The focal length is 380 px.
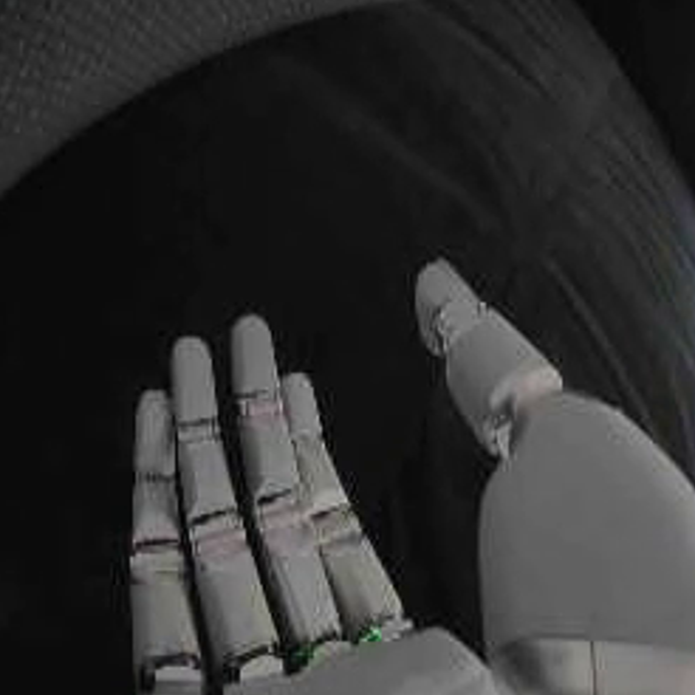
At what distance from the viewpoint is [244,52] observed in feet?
1.011

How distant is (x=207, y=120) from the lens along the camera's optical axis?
28.2 cm

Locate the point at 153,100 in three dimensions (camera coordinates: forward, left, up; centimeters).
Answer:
(25.7, 15.2, 15.3)

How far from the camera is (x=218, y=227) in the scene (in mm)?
275

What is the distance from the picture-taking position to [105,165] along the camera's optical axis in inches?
9.15

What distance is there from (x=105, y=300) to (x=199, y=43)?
0.558 feet

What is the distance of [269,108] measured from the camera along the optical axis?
0.318m

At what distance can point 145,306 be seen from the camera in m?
0.235

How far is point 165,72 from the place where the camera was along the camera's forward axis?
9.87 inches

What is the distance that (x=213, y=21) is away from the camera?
0.251 meters

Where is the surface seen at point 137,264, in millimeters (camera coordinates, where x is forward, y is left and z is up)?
(236, 141, 47)

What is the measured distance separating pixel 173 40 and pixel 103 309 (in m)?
0.157

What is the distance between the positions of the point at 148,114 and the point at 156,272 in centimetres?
10.3

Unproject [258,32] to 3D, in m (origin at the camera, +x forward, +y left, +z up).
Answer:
(0.304, 0.087, 0.228)

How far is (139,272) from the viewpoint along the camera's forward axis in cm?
23.6
